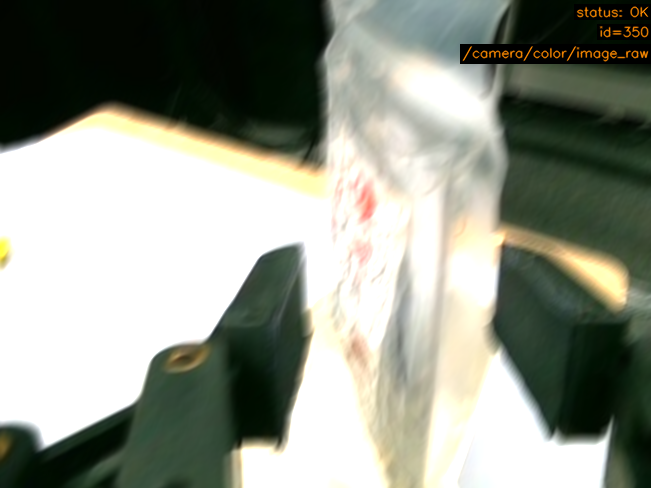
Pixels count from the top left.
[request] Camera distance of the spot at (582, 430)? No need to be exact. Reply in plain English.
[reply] Roughly 7 cm from the viewpoint.
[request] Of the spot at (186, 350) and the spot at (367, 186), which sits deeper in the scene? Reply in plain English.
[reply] That would be the spot at (367, 186).
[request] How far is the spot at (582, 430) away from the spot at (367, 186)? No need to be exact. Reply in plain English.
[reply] It comes to 14 cm.
